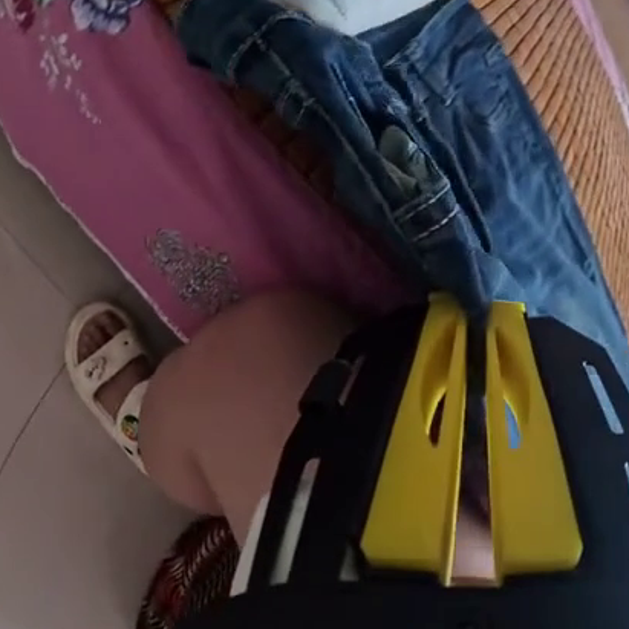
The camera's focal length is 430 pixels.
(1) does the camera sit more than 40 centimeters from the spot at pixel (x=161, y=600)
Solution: Yep.
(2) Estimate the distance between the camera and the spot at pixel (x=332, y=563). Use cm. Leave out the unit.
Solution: 6.4
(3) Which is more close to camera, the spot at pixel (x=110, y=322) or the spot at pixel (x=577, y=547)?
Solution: spot at pixel (x=577, y=547)
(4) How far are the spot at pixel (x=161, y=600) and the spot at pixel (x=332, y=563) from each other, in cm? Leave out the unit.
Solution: 85.0
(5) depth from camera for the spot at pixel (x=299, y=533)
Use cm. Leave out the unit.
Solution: 7.0
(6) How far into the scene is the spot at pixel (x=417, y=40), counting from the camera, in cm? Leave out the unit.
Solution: 34.3
